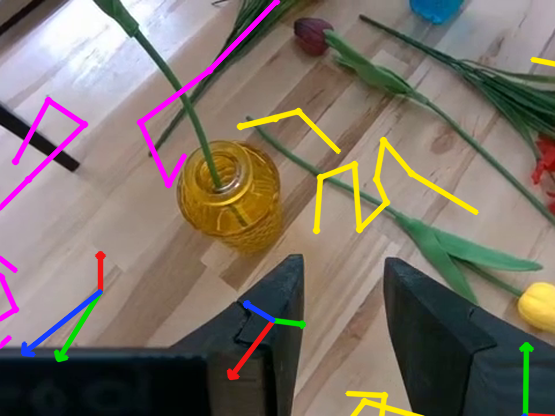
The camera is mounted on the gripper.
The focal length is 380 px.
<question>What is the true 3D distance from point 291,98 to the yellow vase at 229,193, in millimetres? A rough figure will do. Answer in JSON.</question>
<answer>{"estimate_mm": 170}</answer>
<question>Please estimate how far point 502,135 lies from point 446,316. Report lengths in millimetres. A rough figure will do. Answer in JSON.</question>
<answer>{"estimate_mm": 328}</answer>
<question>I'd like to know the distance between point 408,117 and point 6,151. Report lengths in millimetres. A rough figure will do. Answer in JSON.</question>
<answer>{"estimate_mm": 398}</answer>
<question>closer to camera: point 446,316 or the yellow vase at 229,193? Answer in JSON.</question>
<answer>{"estimate": "point 446,316"}</answer>
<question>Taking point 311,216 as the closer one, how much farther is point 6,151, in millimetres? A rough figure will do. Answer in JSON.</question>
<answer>{"estimate_mm": 68}</answer>
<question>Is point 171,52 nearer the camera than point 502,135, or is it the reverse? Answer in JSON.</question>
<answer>{"estimate": "point 502,135"}</answer>
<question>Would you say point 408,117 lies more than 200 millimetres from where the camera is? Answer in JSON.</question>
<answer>{"estimate": true}</answer>
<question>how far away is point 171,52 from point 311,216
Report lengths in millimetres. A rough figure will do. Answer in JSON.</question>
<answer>{"estimate_mm": 243}</answer>
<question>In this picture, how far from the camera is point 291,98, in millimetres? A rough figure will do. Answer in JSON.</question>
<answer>{"estimate_mm": 376}</answer>
